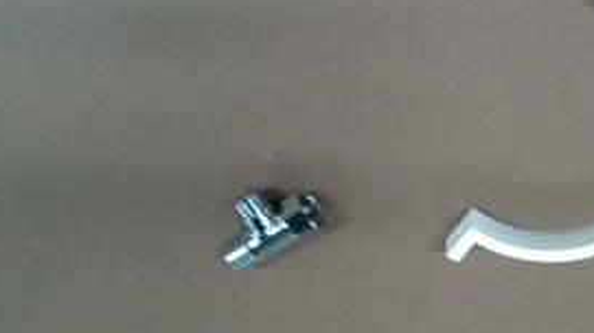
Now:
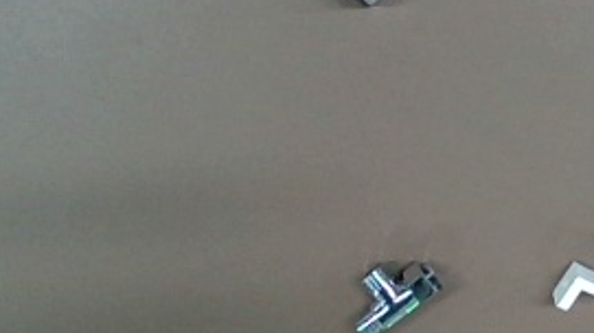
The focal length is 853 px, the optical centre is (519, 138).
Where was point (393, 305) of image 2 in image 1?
[267, 237]
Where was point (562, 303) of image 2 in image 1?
[452, 255]
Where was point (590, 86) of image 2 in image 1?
[507, 15]
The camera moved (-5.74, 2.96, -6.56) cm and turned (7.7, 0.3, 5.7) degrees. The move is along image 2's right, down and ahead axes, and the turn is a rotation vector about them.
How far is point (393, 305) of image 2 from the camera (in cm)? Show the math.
Match in image 1: (267, 237)
Lens distortion: small
With the camera's turn undone = (267, 237) rotated by (-7.7, -0.3, -5.7) degrees = (272, 382)
Shift in x = 272 - 393 = -121 px
Pixels from centre = 272 - 519 = -247 px
Depth = (focal length · move right - pixels from centre · move ahead) / shift = (853 · (-5.74) - (-247) · (-6.56)) / (-121) = (-4896.22 - 1620.32) / (-121) = -6516.54 / (-121) = 53.9 cm
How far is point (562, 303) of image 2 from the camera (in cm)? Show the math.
Match in image 1: (452, 255)
Lens distortion: small
With the camera's turn undone = (452, 255) rotated by (-7.7, -0.3, -5.7) degrees = (464, 381)
Shift in x = 464 - 562 = -98 px
Pixels from centre = 464 - 519 = -55 px
Depth = (focal length · move right - pixels from centre · move ahead) / shift = (853 · (-5.74) - (-55) · (-6.56)) / (-98) = (-4896.22 - 360.8) / (-98) = -5257.02 / (-98) = 53.6 cm
